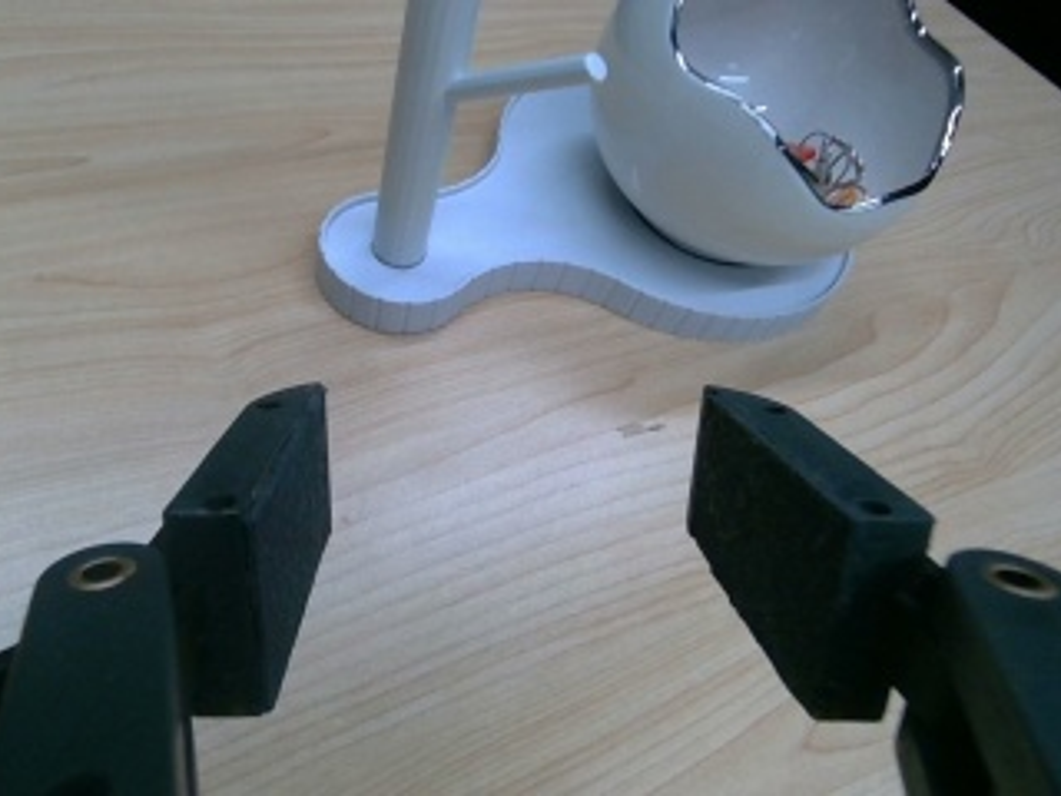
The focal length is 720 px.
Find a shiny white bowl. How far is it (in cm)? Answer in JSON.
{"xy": [741, 74], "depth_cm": 31.4}
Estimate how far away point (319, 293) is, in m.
0.261
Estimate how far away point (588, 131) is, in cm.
32.9
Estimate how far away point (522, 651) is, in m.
0.205
